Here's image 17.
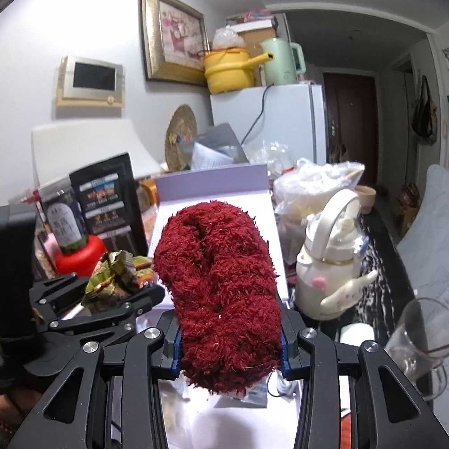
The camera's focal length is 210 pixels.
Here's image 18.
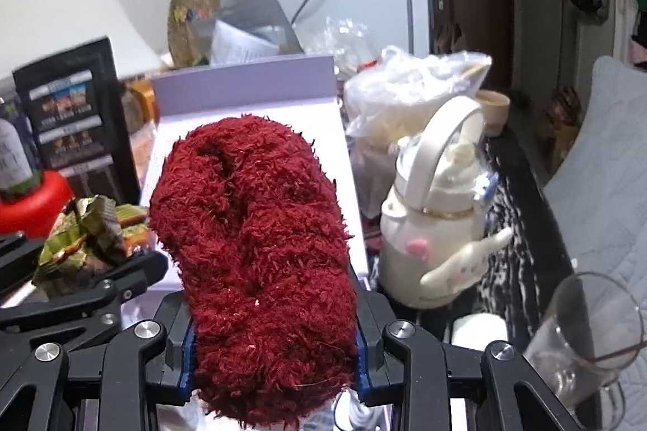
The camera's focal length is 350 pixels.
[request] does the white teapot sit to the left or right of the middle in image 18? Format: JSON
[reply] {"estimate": "right"}
